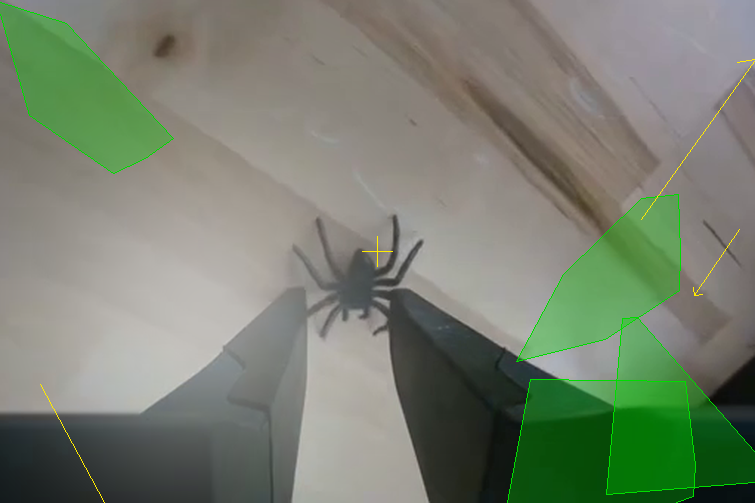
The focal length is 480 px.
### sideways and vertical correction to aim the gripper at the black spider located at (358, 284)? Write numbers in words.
left: zero millimetres, up: six millimetres

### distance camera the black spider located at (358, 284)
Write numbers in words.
one hundred twelve millimetres

